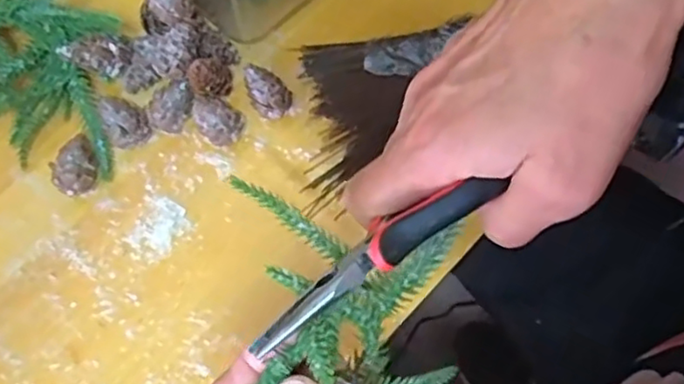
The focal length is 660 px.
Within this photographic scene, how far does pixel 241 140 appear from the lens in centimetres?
39.1

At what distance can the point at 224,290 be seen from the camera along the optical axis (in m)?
0.358

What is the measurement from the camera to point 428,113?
0.719ft

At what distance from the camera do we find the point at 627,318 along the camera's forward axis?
1.473 ft

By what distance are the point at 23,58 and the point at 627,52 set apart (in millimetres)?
338

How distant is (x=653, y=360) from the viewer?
38.2 centimetres

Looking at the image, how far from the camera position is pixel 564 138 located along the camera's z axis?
0.624 feet

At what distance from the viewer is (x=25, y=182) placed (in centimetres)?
38.1

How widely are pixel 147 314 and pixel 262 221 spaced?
7.9cm

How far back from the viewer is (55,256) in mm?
366

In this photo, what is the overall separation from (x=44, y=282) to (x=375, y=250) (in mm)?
227

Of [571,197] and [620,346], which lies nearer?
[571,197]

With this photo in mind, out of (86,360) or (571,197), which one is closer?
(571,197)

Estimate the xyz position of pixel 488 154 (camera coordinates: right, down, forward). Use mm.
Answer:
(45, -12, 206)

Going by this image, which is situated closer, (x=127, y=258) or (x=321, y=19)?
(x=127, y=258)

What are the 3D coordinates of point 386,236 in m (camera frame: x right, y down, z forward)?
(0.015, 0.015, 0.216)

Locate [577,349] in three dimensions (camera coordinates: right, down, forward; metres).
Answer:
(0.169, 0.113, 0.475)

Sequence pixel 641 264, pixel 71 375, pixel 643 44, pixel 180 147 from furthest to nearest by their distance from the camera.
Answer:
pixel 641 264 → pixel 180 147 → pixel 71 375 → pixel 643 44

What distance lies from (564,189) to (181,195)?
0.243 meters

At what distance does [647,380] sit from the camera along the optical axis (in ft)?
1.177

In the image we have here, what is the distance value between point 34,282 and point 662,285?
0.392 m

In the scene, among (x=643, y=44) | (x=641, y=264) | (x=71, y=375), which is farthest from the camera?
(x=641, y=264)
